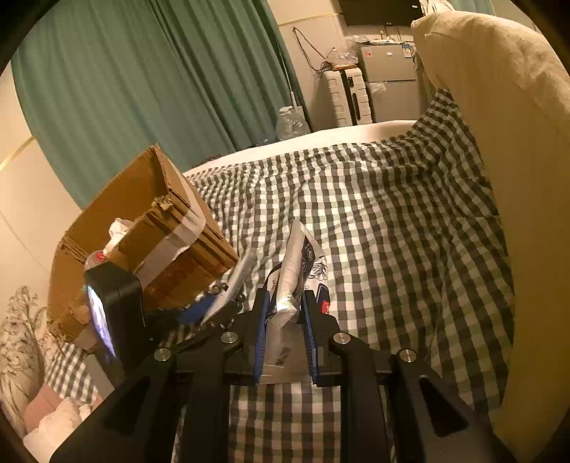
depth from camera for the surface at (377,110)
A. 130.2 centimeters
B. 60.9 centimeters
A. 130.2 centimeters
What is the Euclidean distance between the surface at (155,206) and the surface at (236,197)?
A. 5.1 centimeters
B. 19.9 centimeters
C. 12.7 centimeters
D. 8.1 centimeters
B. 19.9 centimeters
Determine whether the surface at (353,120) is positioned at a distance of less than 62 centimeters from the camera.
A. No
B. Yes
A. No
